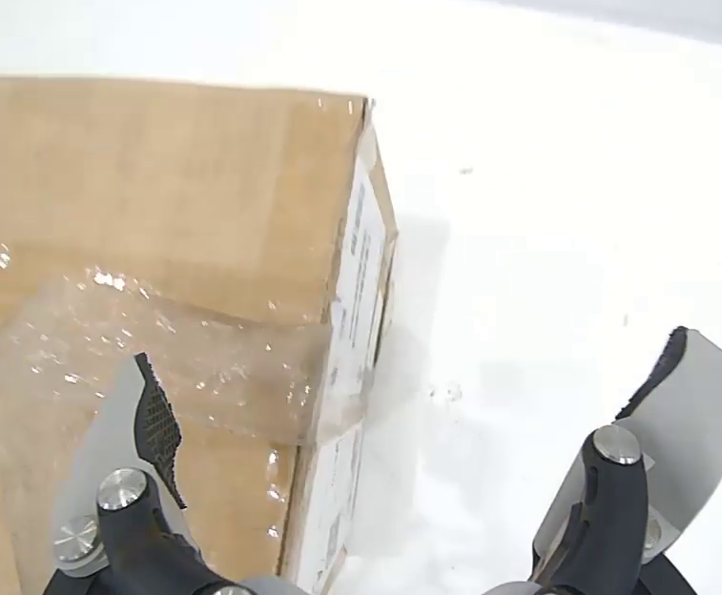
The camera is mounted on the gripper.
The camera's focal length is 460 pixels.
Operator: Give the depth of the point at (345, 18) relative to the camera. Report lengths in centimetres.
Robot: Roughly 39.4 centimetres.
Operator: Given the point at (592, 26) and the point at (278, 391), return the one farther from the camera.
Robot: The point at (592, 26).
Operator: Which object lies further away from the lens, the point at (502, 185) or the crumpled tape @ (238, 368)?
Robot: The point at (502, 185).
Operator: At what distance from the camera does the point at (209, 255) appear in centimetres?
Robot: Roughly 19.7 centimetres.
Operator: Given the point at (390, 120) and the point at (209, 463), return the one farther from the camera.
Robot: The point at (390, 120).
